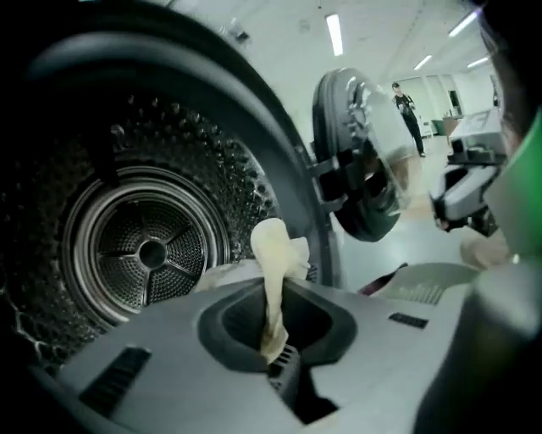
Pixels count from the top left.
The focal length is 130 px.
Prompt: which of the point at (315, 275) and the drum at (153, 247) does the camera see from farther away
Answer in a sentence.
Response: Seen from the camera, of the point at (315, 275) and the drum at (153, 247) the further one is the drum at (153, 247).

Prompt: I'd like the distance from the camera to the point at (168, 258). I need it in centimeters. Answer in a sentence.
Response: Along the camera's viewing axis, the point at (168, 258) is 36.2 centimeters out.

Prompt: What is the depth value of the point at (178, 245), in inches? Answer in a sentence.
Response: From the lens, the point at (178, 245) is about 15.7 inches away.

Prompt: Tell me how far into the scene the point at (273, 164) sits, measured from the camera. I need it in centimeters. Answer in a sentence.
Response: In camera coordinates, the point at (273, 164) has a depth of 18.2 centimeters.

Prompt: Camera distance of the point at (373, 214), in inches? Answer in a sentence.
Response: The z-distance from the camera to the point at (373, 214) is 9.6 inches.

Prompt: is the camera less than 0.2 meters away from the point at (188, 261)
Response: no

